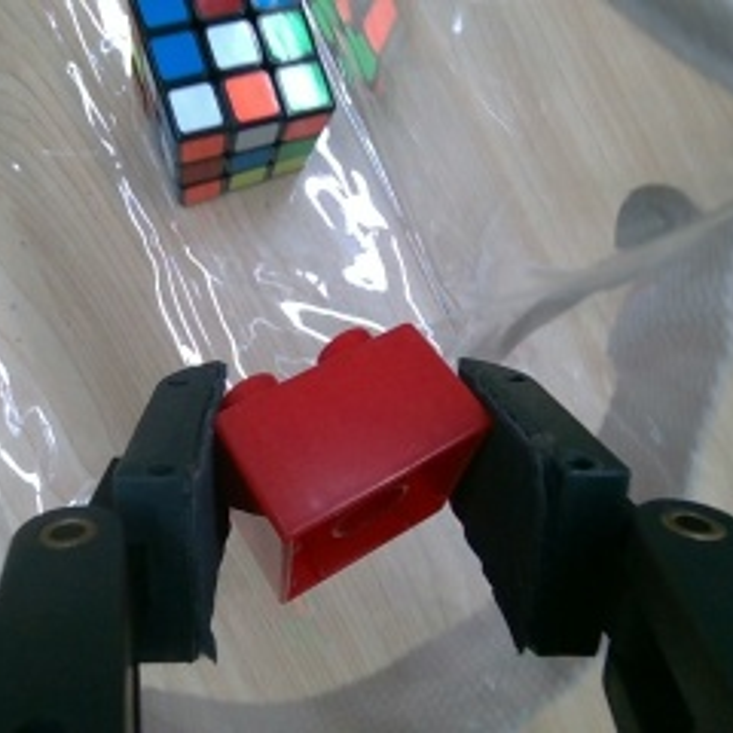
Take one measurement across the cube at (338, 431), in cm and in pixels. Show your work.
Real size ~ 2.7 cm
Edges: (304, 374), (400, 534)
Apparent size = sqrt((400 - 304)**2 + (534 - 374)**2) = 187 px
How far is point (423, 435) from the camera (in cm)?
8.8
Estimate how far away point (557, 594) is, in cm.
7.5
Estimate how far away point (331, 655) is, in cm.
25.9
